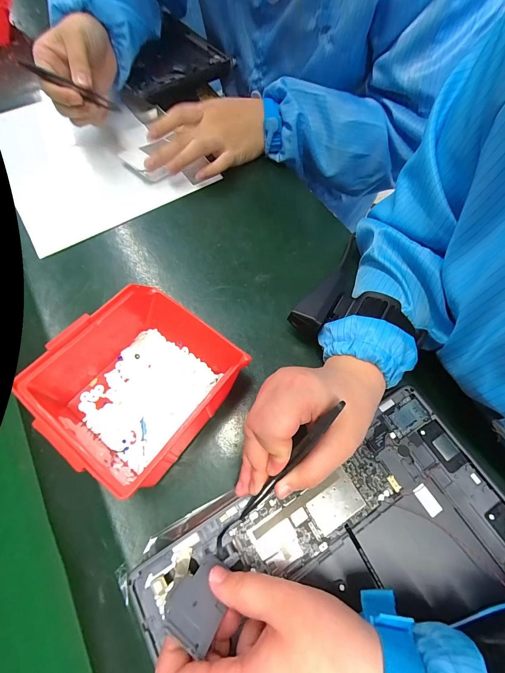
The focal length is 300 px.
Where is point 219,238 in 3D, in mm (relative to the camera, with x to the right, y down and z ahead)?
(-39, -116, 353)

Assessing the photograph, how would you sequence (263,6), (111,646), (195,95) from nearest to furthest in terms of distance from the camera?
(111,646) < (263,6) < (195,95)

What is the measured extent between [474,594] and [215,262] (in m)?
0.351

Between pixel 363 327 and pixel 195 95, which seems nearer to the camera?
pixel 363 327

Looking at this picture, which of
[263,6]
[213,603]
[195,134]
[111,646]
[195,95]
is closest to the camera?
[213,603]

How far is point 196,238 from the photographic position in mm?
353

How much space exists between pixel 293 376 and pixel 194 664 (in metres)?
0.153

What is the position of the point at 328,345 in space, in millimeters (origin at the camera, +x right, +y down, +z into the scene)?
(65, 8, 255)

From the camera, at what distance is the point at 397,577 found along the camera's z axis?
0.204 meters

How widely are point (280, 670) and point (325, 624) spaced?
2.8 cm

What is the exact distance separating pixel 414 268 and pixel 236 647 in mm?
296

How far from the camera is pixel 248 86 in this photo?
0.475 metres

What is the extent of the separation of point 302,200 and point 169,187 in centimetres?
17.1

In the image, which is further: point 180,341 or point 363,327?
point 180,341

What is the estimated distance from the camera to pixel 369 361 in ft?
0.739

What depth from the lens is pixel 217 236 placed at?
354 millimetres

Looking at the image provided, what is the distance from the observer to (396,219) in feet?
0.866

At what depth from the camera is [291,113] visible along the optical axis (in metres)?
0.350

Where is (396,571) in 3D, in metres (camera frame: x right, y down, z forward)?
(0.099, 0.162, 0.205)

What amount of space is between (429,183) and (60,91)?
0.387 meters

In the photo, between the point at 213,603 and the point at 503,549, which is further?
the point at 503,549

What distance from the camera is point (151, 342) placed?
29.1 cm

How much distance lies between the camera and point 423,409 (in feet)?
0.810
